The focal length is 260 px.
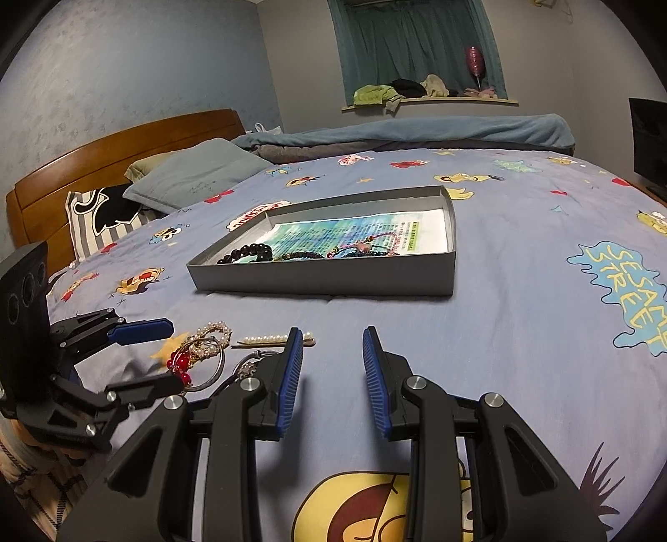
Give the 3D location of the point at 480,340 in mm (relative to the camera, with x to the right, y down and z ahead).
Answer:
(92, 40, 134)

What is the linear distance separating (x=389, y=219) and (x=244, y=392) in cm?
30.2

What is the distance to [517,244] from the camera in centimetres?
21.0

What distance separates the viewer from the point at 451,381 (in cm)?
11.8

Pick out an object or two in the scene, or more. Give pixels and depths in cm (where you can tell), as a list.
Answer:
- cartoon-print bedsheet (521, 292): 15.4 cm
- wooden headboard (104, 154)

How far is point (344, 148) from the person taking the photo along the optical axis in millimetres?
1147

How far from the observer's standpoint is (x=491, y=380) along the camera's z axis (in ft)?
0.36

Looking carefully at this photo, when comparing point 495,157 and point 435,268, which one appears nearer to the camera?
point 435,268

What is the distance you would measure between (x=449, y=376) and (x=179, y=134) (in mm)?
1758

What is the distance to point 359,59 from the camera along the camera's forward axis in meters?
1.88

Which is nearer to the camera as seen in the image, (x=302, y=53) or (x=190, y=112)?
(x=190, y=112)

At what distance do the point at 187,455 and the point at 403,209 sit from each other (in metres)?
0.35

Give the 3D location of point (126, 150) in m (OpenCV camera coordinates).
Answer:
(-1.101, -0.669, 0.936)

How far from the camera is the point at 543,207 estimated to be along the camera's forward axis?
0.897 feet

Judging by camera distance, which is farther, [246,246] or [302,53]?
[302,53]

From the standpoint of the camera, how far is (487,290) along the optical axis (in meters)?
0.17

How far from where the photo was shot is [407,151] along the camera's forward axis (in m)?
0.97

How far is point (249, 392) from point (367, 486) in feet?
0.24
